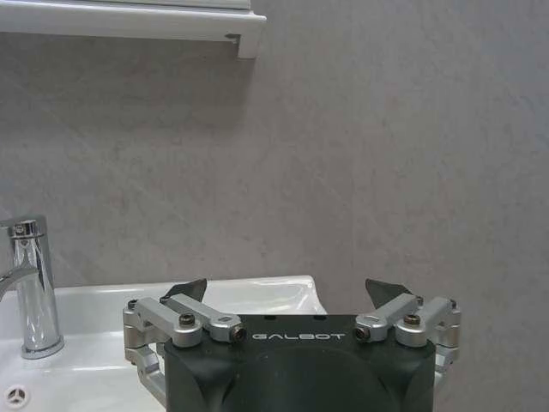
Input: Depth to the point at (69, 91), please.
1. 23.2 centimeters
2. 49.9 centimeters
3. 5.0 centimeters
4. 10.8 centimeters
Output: 2
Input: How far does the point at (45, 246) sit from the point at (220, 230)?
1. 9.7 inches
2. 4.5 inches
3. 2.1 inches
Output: 1
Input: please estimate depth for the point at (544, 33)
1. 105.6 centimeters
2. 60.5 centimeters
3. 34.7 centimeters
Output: 2
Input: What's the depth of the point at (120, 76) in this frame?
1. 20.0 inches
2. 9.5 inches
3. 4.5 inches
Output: 1
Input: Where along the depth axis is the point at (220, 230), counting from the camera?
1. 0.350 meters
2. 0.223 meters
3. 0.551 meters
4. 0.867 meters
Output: 3
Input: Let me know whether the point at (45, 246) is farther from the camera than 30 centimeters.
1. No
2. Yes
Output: 2
